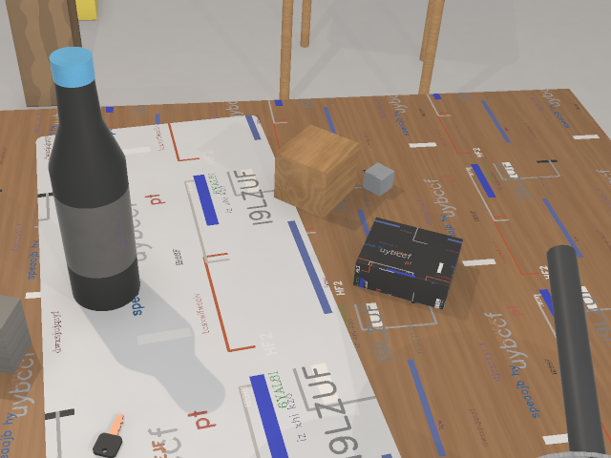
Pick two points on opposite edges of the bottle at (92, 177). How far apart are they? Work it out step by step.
Actual span ≈ 5.7 cm
Endpoints: (52, 184), (126, 172)
Apparent span = √((126 − 52)² + (184 − 172)²) = 75 px
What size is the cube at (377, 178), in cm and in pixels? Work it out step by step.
Actual span ≈ 3.3 cm
Endpoints: (365, 172), (391, 186)
Apparent span = √((391 − 365)² + (186 − 172)²) = 30 px
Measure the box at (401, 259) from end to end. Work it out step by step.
Actual span ≈ 8.5 cm
Endpoints: (362, 249), (453, 274)
Apparent span = √((453 − 362)² + (274 − 249)²) = 94 px
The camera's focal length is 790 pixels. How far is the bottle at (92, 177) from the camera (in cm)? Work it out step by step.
Depth = focal length × actual span ÷ apparent span = 790 × 5.7 ÷ 75 = 60.0 cm
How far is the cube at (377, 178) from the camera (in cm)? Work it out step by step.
Depth = focal length × actual span ÷ apparent span = 790 × 3.3 ÷ 30 = 86.9 cm
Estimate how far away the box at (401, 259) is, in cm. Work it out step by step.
Depth = focal length × actual span ÷ apparent span = 790 × 8.5 ÷ 94 = 71.4 cm
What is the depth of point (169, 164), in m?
0.87
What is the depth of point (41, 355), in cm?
65.4
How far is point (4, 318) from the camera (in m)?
0.61
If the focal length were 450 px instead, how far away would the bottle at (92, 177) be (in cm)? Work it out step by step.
Depth = focal length × actual span ÷ apparent span = 450 × 5.7 ÷ 75 = 34.2 cm
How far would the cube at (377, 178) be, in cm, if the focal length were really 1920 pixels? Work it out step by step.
Depth = focal length × actual span ÷ apparent span = 1920 × 3.3 ÷ 30 = 211.2 cm
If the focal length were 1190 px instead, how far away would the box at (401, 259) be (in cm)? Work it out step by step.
Depth = focal length × actual span ÷ apparent span = 1190 × 8.5 ÷ 94 = 107.6 cm
